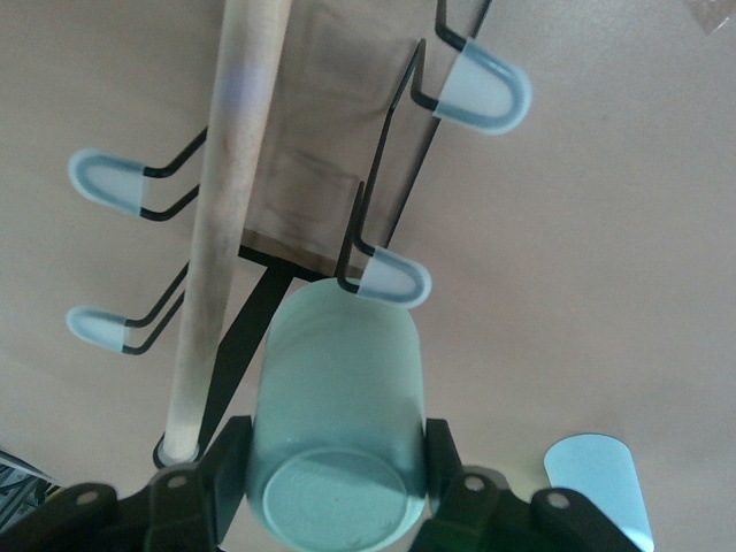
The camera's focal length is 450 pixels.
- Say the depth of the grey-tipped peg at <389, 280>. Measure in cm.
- About 16 cm
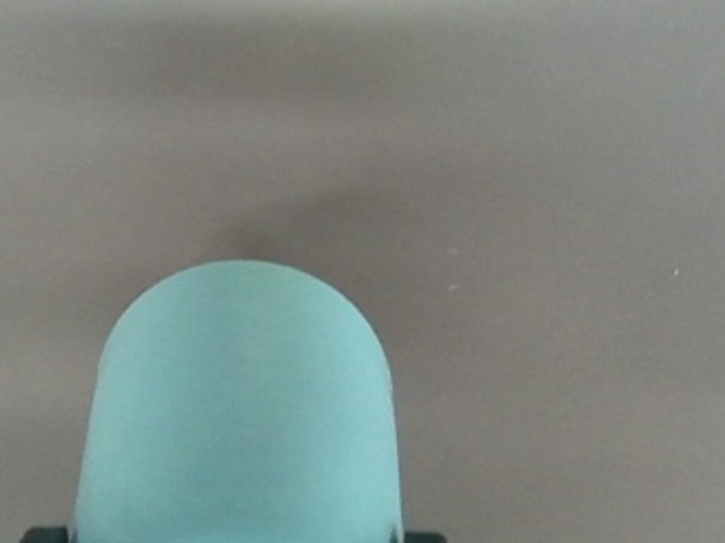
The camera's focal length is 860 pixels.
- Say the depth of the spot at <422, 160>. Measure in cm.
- About 33 cm
